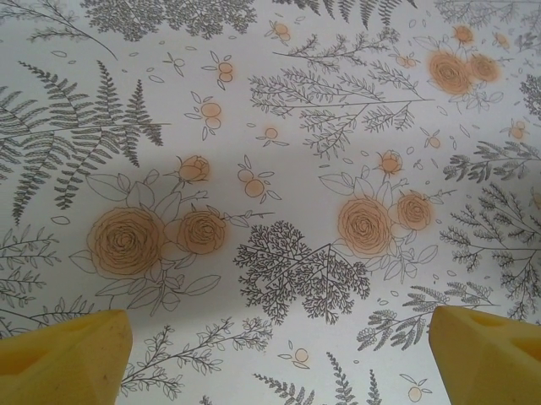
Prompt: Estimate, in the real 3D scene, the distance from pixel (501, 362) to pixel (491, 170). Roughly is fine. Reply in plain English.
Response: About 24 cm.

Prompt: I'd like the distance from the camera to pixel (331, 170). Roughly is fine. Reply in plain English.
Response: The depth is 23 cm.

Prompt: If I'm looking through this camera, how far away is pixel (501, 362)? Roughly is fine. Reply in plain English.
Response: Depth: 7 cm.

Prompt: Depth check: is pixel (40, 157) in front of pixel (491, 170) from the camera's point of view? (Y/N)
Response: Y.

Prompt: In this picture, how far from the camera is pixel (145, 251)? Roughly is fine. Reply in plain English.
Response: Roughly 18 cm from the viewpoint.

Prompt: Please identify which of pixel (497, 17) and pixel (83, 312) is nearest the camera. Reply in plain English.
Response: That would be pixel (83, 312).

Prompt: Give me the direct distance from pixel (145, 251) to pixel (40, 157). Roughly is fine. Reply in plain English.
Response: approx 8 cm

